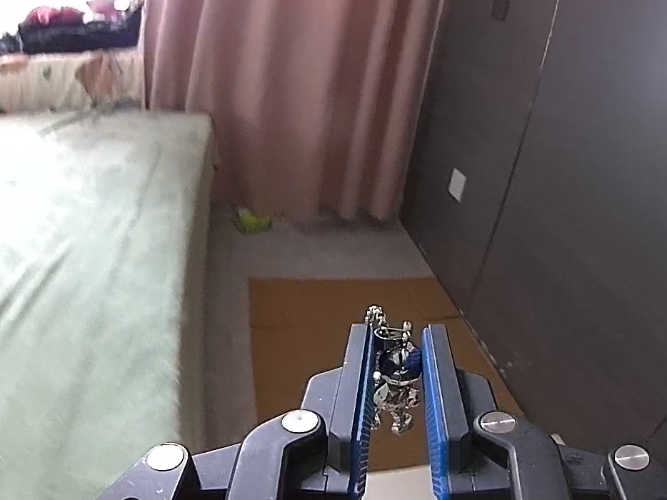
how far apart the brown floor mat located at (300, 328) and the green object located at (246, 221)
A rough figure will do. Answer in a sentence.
From the brown floor mat located at (300, 328) to the green object located at (246, 221) it is 58 cm.
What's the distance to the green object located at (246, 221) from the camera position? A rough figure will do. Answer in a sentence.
From the lens, the green object located at (246, 221) is about 163 cm away.
